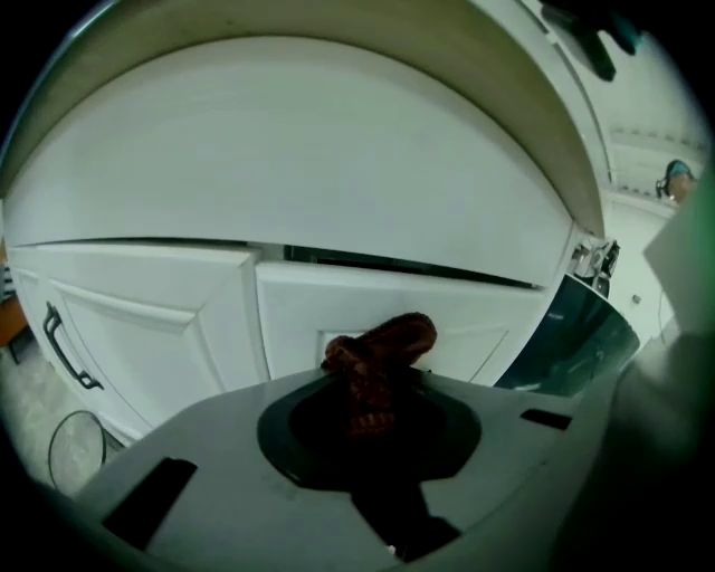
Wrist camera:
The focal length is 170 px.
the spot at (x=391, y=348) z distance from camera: 100 mm
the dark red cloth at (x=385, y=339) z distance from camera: 100 mm
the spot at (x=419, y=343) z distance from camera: 102 mm
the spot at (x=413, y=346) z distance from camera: 102 mm
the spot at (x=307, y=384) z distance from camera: 76 mm
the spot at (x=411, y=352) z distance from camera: 102 mm
